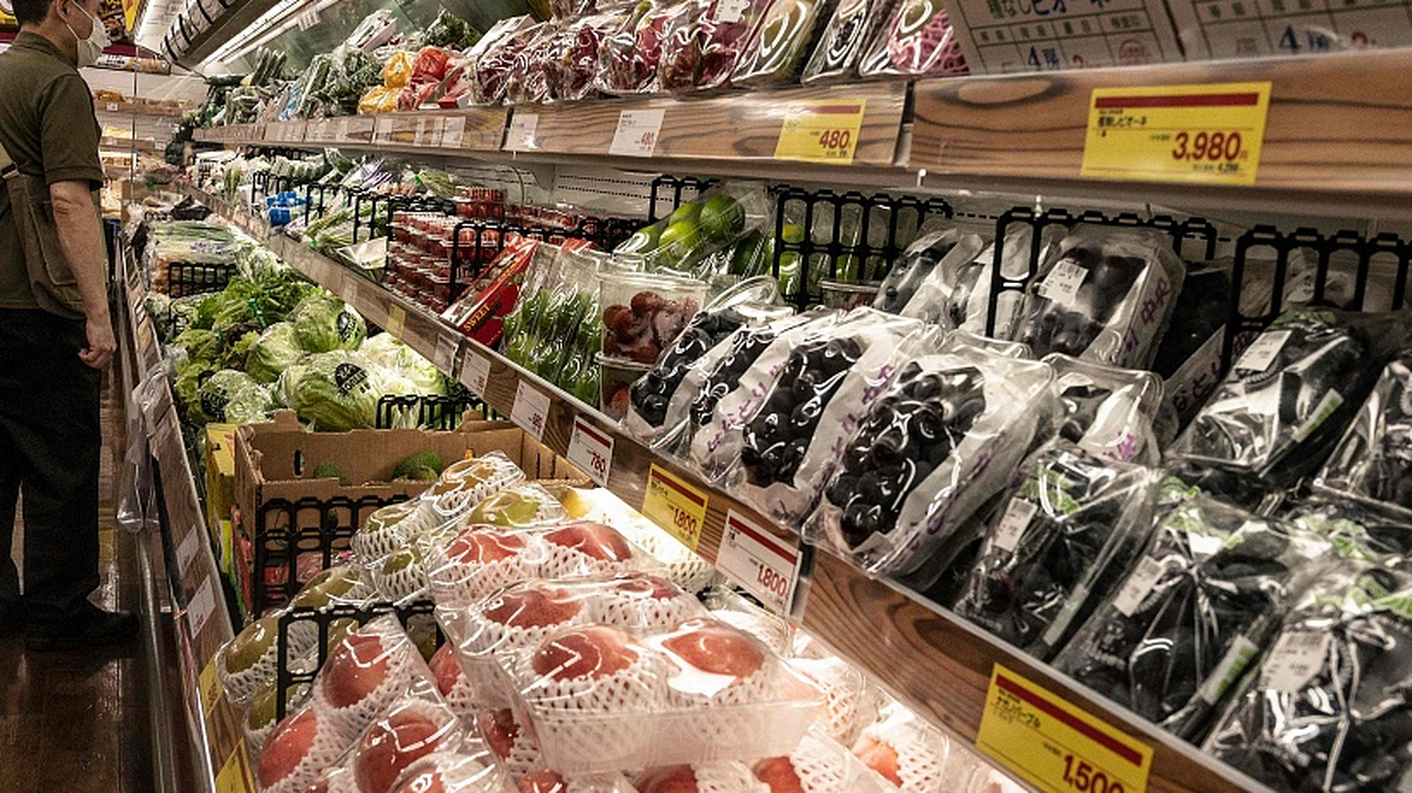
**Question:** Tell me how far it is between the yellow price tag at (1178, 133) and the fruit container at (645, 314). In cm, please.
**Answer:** ~75 cm

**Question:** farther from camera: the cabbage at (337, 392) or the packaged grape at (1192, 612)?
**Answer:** The cabbage

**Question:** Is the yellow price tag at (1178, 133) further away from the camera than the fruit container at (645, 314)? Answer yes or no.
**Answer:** No

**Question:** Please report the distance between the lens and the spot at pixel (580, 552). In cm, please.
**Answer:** ~196 cm

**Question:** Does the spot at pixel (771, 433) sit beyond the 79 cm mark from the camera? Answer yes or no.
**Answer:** Yes

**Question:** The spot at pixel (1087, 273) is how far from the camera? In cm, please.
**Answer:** ~156 cm

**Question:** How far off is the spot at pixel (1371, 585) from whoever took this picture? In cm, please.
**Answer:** ~122 cm

